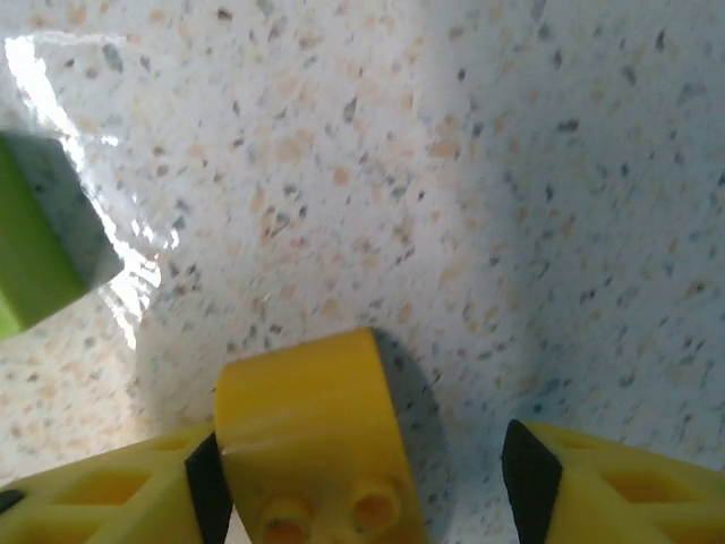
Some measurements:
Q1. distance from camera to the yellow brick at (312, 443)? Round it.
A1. 8 cm

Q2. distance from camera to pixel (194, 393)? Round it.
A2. 9 cm

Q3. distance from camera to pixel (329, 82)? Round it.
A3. 8 cm

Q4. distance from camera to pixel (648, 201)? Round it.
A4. 9 cm

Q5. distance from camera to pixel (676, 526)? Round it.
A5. 6 cm

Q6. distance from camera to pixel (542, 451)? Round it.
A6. 7 cm

